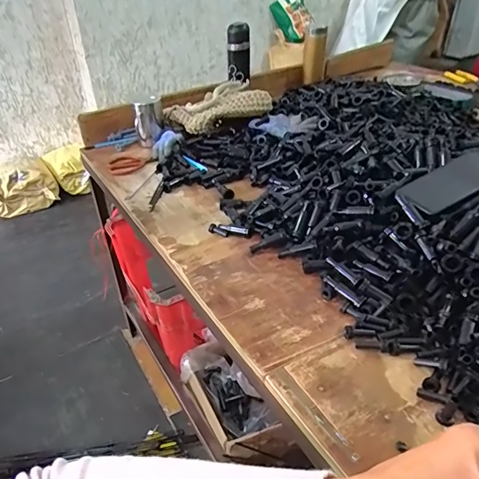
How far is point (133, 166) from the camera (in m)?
1.05
